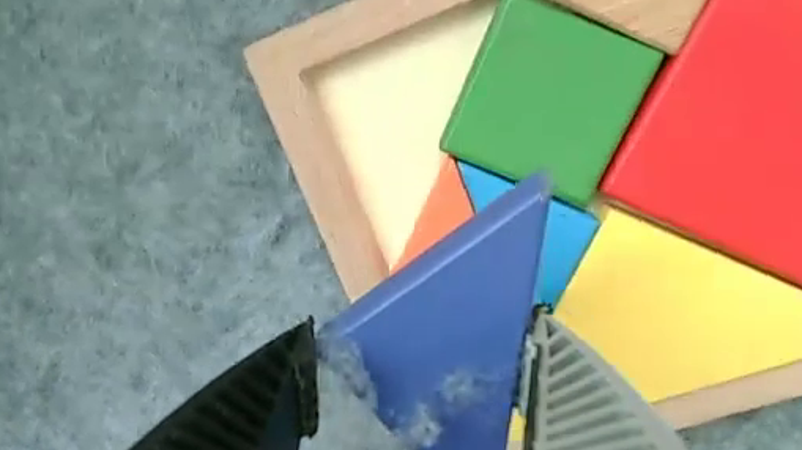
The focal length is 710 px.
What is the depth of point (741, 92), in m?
0.146
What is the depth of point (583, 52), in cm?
14.6
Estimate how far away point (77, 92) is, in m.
0.173
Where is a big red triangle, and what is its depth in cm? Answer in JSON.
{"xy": [750, 131], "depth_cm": 14.8}
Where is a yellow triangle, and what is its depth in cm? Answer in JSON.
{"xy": [695, 318], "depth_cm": 16.1}
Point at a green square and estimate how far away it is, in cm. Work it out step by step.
Location: (553, 95)
Opposite edges: (514, 179), (587, 19)
Size in pixels = sqrt((587 - 514)**2 + (179 - 19)**2) = 176 px
Real size ~ 3.6 cm
Distance = focal length * real size / size in pixels = 710 * 3.6 / 176 = 14.5 cm
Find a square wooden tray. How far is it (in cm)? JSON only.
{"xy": [278, 82], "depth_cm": 15.7}
